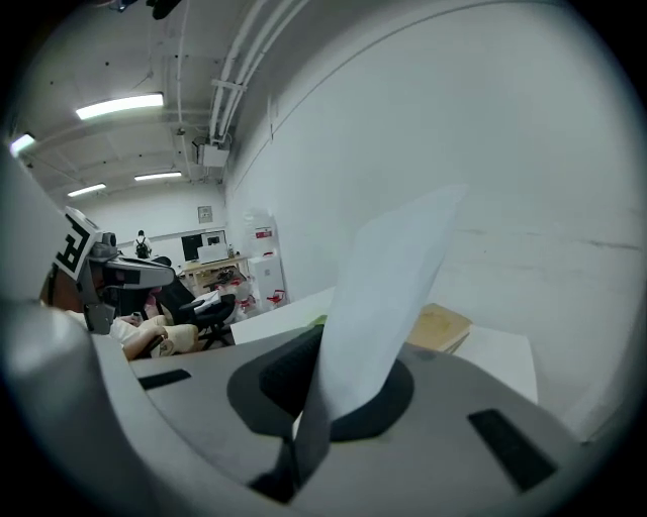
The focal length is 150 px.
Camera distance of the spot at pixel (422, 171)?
48.1cm.

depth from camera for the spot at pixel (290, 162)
114.7cm.

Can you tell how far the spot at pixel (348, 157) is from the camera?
72.8cm.

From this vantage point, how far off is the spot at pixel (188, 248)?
233.8cm.

